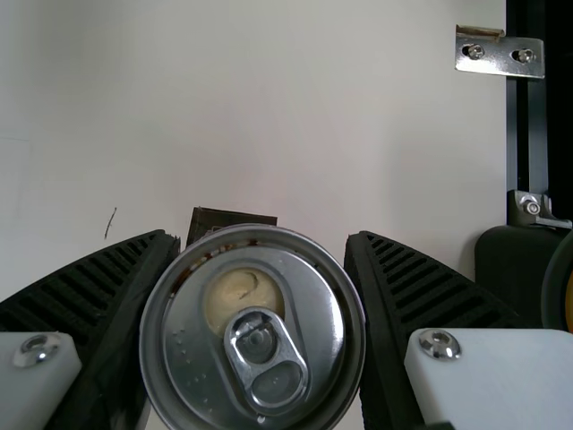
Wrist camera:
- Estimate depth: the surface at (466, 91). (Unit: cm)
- 26.6 cm
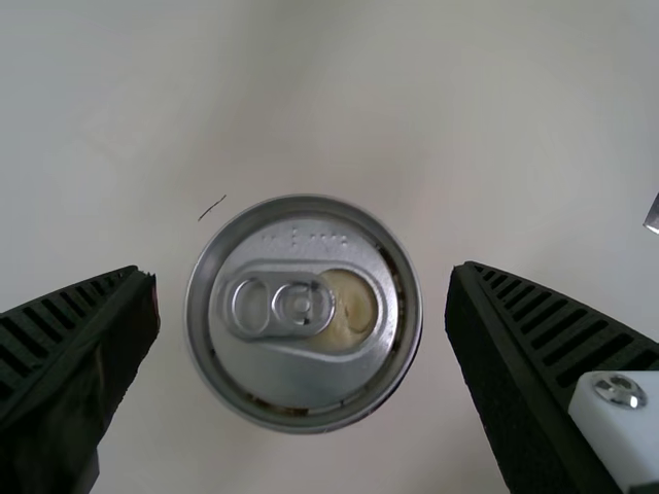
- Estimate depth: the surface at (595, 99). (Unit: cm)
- 28.7 cm
